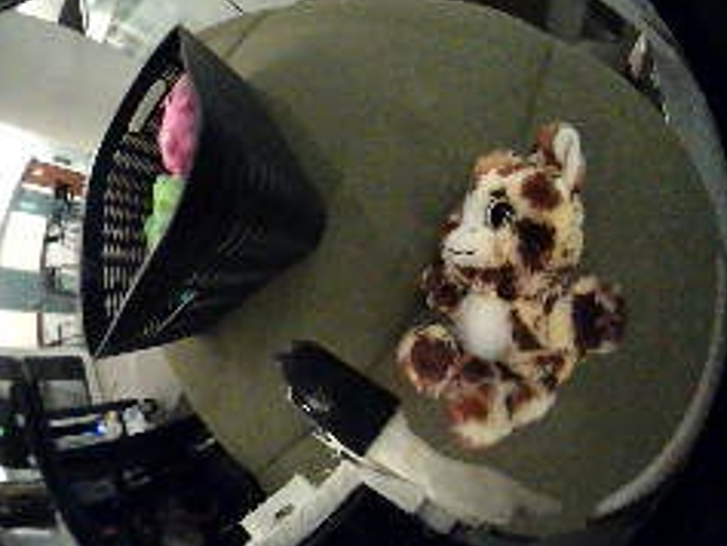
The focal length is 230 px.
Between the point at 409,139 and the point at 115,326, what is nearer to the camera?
the point at 115,326

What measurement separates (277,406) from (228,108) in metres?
0.277

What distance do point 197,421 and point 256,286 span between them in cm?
33.5

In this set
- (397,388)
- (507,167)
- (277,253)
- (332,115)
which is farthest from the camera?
(332,115)

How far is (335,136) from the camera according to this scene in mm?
221

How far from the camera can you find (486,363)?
0.095 metres

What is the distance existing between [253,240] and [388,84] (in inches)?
8.80

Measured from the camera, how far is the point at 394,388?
0.628 ft

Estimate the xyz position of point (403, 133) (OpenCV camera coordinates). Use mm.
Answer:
(43, -131, 201)

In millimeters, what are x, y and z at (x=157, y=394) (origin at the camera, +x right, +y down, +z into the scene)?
(-1284, 843, 1034)

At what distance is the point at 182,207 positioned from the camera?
70mm

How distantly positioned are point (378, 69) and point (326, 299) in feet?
0.865

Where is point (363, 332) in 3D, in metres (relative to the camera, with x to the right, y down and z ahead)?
(0.001, 0.052, 0.202)

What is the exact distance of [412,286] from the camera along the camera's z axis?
19.3 cm

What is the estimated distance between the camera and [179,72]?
19.8 centimetres

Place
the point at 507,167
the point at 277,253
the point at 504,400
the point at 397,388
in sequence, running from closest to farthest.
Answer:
the point at 504,400, the point at 507,167, the point at 277,253, the point at 397,388

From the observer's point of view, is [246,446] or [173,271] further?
[246,446]

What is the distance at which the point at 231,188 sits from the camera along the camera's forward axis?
90 millimetres

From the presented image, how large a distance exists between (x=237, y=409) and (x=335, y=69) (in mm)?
452

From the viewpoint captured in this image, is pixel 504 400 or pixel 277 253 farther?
pixel 277 253

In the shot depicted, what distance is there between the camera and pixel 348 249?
20.9cm

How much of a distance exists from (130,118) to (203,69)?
0.282 m

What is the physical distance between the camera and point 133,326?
11.3 cm
